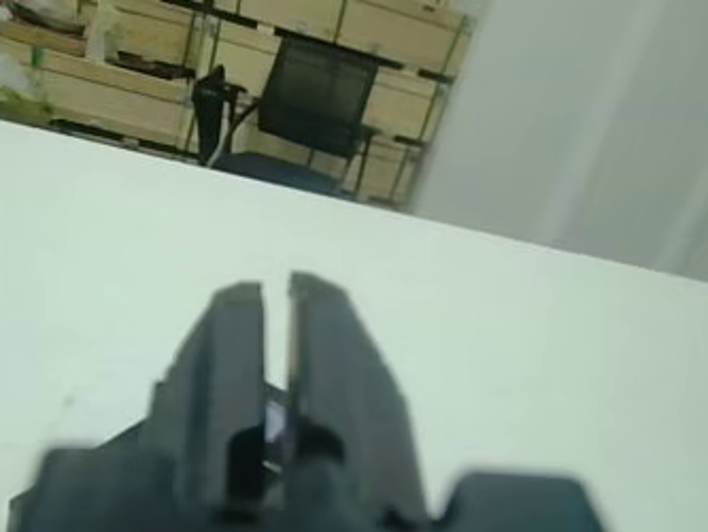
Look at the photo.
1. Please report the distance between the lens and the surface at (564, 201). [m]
Roughly 3.2 m.
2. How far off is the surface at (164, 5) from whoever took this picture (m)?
Roughly 3.0 m.
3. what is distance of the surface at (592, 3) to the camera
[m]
Roughly 3.0 m.
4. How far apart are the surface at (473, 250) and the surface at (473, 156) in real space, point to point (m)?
Roughly 2.5 m.
